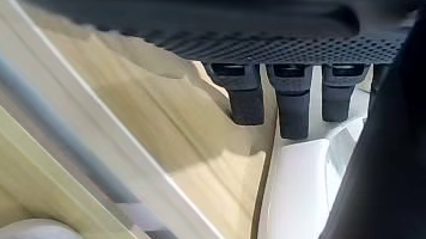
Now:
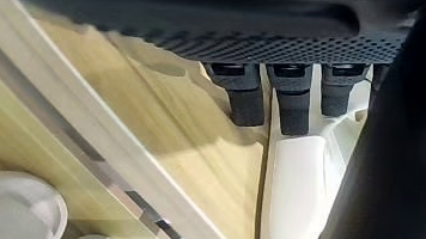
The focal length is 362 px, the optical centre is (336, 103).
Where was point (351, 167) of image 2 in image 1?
on the gripper
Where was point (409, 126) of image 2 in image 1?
on the gripper
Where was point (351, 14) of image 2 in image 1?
on the gripper
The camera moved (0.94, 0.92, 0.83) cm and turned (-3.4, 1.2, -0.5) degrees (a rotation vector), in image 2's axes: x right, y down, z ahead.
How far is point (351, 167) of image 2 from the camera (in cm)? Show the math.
Match in image 1: it moves with the camera, so can't triangulate
Depth: about 7.3 cm
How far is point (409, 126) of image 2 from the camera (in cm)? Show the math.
Match in image 1: it moves with the camera, so can't triangulate
Depth: about 6.0 cm
